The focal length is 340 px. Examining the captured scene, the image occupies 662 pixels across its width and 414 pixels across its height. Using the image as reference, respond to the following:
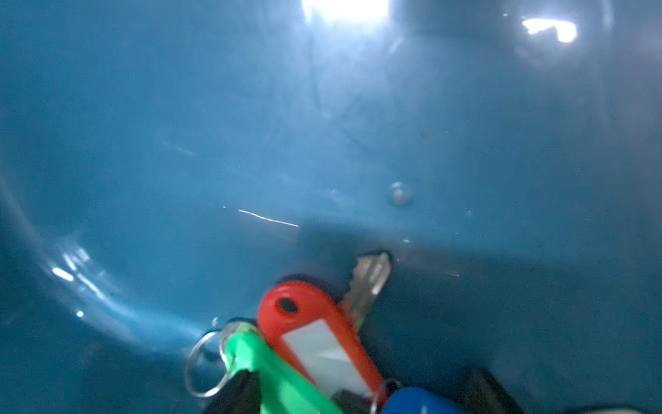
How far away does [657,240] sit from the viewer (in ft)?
0.21

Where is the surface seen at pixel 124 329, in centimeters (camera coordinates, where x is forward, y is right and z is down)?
(12.4, -7.0, 3.9)

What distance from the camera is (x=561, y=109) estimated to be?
61mm

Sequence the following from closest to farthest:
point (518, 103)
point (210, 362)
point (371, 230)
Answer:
point (518, 103)
point (371, 230)
point (210, 362)

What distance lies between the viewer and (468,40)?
0.200 ft

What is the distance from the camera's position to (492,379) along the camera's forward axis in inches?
3.36

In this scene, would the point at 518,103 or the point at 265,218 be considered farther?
the point at 265,218

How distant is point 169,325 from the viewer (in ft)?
0.39

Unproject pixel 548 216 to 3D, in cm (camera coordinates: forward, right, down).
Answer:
(6.9, 4.8, 0.2)

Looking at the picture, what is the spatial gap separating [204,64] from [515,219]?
0.07 meters

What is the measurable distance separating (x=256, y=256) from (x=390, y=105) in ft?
0.17

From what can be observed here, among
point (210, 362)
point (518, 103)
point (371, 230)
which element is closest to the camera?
point (518, 103)

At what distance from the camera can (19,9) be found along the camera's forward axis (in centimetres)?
7.8

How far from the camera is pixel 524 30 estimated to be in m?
0.06

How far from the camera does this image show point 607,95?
0.06 meters

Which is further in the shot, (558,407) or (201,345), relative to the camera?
(201,345)

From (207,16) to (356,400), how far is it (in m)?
0.10

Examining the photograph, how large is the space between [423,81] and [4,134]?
10.9 centimetres

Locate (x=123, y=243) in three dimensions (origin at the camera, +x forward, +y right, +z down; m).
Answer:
(0.108, -0.061, 0.010)

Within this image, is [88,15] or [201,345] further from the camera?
[201,345]

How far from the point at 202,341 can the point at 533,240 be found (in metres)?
0.10

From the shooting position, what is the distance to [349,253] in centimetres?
8.8

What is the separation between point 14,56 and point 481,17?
10.3 centimetres
